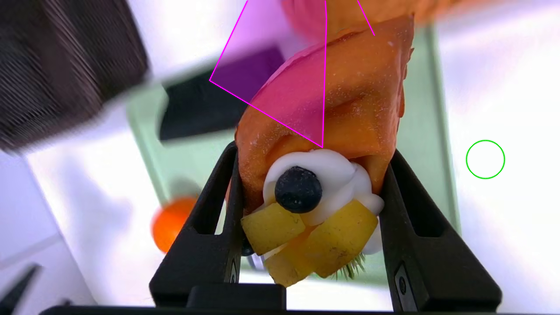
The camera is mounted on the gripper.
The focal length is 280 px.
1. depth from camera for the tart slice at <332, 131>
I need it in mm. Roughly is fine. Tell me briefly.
The camera is 96 mm from the tart slice at <332, 131>.
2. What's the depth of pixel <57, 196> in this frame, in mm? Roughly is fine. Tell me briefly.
It's about 631 mm away.
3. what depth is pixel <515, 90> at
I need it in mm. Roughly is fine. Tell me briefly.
Somewhere near 204 mm.
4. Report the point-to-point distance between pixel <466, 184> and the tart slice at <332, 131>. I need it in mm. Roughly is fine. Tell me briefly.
Roughly 199 mm.
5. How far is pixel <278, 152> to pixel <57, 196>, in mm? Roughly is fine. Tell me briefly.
Roughly 739 mm in a straight line.
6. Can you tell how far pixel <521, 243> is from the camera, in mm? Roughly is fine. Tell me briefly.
231 mm or so.
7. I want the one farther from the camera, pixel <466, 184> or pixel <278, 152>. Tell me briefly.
Pixel <466, 184> is the farther one.
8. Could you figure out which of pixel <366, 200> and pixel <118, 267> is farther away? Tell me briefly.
Pixel <118, 267> is more distant.
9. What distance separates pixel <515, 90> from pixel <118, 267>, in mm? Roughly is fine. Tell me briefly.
Estimated: 698 mm.
